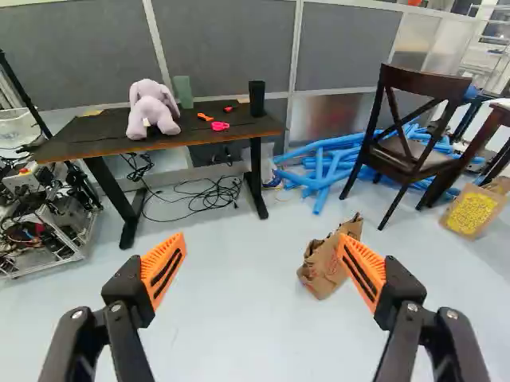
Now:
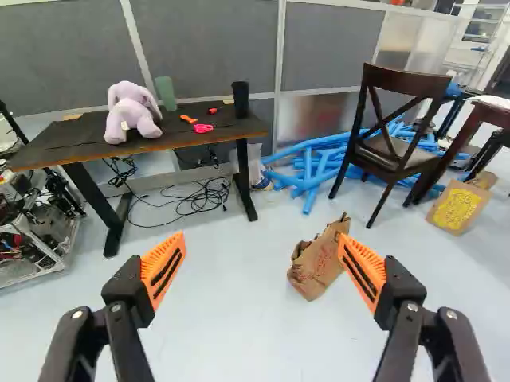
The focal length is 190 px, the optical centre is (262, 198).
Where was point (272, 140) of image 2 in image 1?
[284, 139]
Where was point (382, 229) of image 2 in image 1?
[393, 231]
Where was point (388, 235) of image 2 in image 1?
[400, 237]
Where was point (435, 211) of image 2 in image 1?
[449, 215]
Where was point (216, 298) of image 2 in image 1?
[227, 292]
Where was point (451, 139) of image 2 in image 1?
[466, 143]
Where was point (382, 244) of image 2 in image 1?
[394, 246]
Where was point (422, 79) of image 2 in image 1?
[442, 81]
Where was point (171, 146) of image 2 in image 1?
[189, 143]
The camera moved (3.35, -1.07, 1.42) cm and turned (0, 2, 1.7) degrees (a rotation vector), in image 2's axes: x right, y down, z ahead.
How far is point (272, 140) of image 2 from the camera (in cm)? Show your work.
In image 1: (284, 139)
Lens distortion: small
Corrected for the turn = (284, 139) rotated by (0, -2, -1.7) degrees = (276, 139)
Shift in x = 276 - 272 = 4 px, too small to triangulate
Depth by eye ≈ 171.6 cm
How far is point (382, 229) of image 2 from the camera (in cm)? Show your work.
In image 1: (393, 231)
Lens distortion: small
Corrected for the turn = (393, 231) rotated by (0, -2, -1.7) degrees = (384, 227)
Shift in x = 384 - 382 = 2 px, too small to triangulate
Depth by eye ≈ 131.3 cm
